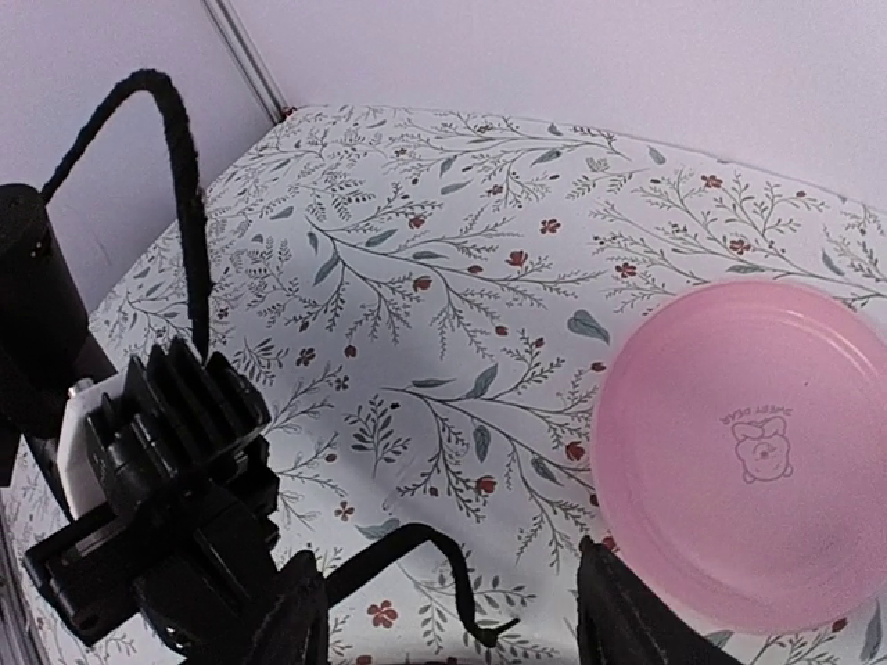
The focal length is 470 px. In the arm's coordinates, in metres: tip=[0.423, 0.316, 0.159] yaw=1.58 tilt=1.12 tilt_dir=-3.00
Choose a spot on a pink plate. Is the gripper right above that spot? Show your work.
Pink plate: pixel (749, 457)
Going straight down, the gripper lands at: (534, 607)
Offset right in the picture ~ 0.126 m
Offset up in the picture ~ 0.056 m
Picture right, in the arm's axes = (cos(yaw), sin(yaw)) = (cos(1.58), sin(1.58)) = (-0.009, 1.000)
Picture up, in the arm's axes = (-sin(yaw), cos(yaw)) = (-1.000, -0.009)
Move = offset right * picture right + offset up * picture up = 0.126 * (-0.009, 1.000) + 0.056 * (-1.000, -0.009) = (-0.057, 0.125) m
Goal = tip + move = (0.423, 0.316) + (-0.057, 0.125) = (0.366, 0.441) m
Length of the move = sqrt((-0.057)**2 + 0.125**2) = 0.137 m
Lined up (within 0.02 m)? 0.137 >= 0.02, so no
